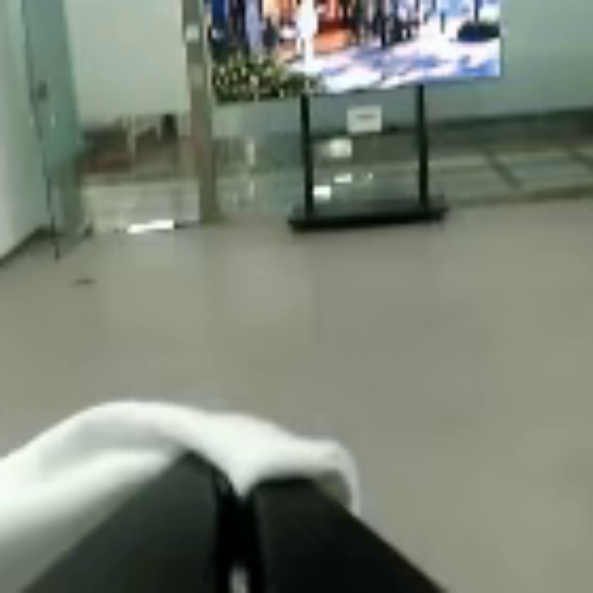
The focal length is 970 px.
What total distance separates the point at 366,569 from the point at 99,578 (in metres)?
0.031

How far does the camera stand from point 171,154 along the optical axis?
515.4cm

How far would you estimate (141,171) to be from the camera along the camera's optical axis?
17.000 feet

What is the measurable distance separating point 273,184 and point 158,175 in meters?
0.615

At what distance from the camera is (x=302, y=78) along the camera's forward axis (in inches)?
187.36

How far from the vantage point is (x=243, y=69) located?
15.554 feet

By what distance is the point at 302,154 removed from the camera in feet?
17.115

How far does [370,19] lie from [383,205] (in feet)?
3.474

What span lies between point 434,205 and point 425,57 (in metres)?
0.903

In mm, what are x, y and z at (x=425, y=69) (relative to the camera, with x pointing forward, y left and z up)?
(4766, -612, 1083)

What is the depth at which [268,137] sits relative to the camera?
5.175 meters

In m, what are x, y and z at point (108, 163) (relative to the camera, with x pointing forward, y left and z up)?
(5.171, 1.009, 0.717)

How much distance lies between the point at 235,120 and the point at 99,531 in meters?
5.133

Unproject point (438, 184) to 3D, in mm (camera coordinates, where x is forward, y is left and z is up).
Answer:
(5344, -758, 602)

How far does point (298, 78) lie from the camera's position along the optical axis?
4758 mm

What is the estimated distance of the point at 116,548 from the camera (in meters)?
0.115

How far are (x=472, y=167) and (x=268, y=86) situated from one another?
1252 millimetres

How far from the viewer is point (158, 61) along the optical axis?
4.968m
